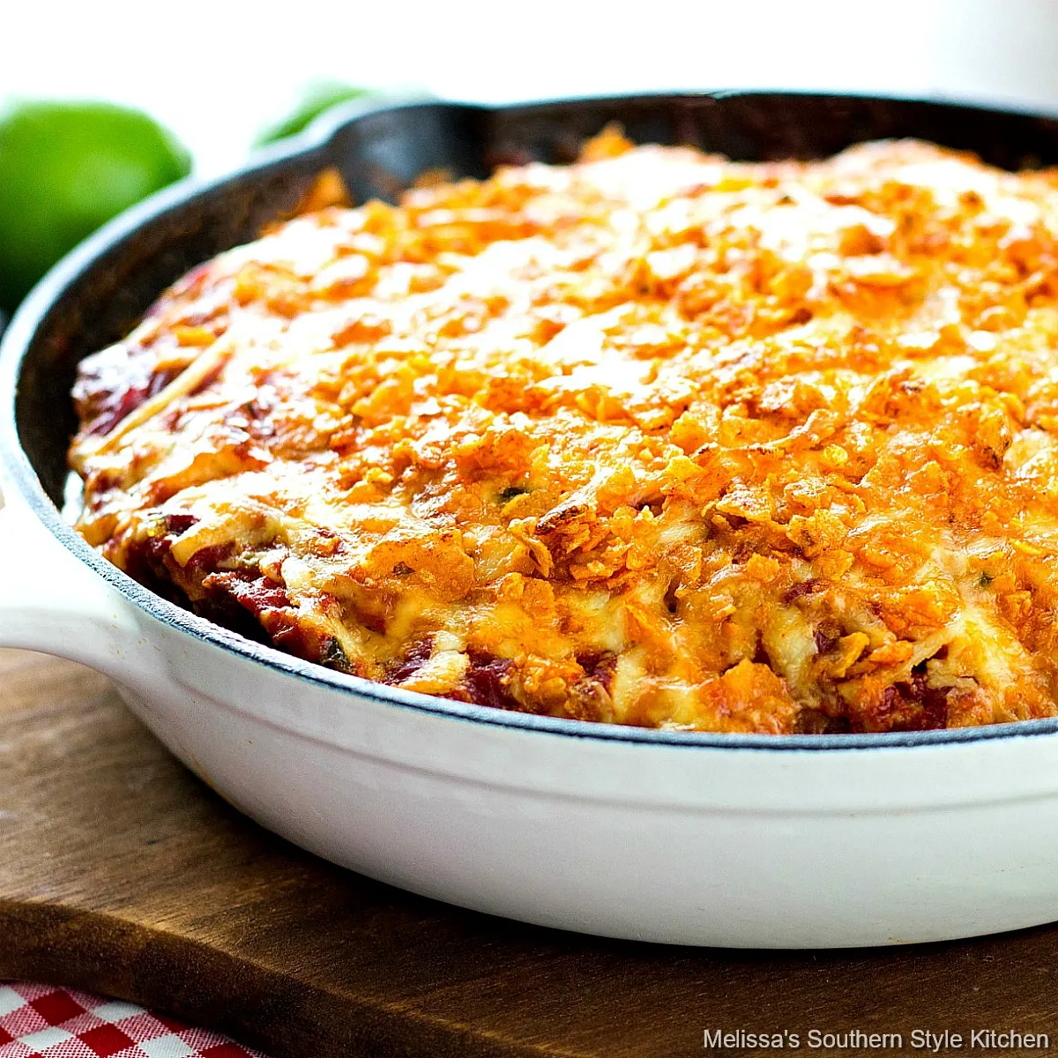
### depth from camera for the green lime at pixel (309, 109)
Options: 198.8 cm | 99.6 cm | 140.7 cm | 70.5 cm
70.5 cm

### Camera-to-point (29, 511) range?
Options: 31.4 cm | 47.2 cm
47.2 cm

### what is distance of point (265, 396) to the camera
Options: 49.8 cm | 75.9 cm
49.8 cm

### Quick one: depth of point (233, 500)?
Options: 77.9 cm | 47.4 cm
47.4 cm

